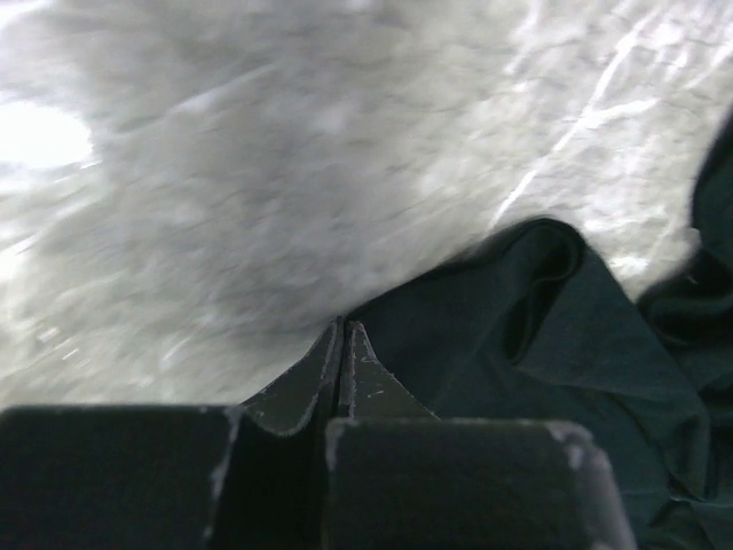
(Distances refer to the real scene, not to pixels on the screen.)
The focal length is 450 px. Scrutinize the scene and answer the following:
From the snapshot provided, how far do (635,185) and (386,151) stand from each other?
103 millimetres

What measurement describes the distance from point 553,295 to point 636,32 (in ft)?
0.293

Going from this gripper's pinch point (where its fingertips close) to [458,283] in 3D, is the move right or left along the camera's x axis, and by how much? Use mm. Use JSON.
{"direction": "right", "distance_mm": 39}

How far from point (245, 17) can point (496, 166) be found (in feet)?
0.272

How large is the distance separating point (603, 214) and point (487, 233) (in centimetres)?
5.1

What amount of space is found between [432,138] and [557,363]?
10.8 centimetres

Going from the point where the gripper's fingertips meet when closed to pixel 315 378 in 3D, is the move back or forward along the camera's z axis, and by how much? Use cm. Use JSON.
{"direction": "back", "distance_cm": 5.5}

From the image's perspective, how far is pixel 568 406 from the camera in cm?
21.1

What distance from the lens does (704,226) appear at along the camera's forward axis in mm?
186

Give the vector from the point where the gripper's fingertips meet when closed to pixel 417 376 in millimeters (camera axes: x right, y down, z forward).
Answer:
(25, 19, 17)

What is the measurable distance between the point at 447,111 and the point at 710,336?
0.564 feet

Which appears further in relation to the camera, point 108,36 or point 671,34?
point 671,34

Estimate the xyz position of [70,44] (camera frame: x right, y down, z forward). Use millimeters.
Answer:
(-59, -47, 88)

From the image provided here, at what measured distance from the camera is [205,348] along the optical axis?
14.1 centimetres

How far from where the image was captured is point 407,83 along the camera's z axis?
0.379 ft

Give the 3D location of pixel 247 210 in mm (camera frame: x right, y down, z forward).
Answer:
(-31, -18, 120)

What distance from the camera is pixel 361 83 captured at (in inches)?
4.40

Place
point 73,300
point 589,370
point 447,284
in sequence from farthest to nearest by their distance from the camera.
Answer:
point 589,370 > point 447,284 > point 73,300

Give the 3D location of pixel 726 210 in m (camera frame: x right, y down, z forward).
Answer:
(0.147, -0.027, 0.179)

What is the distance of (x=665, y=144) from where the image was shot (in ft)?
0.524

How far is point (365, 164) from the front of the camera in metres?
0.124

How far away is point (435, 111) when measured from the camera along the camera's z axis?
12.3cm

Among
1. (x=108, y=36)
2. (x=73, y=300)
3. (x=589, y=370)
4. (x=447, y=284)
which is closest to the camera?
(x=108, y=36)

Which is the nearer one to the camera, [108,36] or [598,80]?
[108,36]

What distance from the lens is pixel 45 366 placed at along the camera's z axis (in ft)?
0.413

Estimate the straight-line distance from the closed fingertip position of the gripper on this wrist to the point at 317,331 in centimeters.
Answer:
1.1

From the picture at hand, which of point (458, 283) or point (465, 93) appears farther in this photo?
point (458, 283)
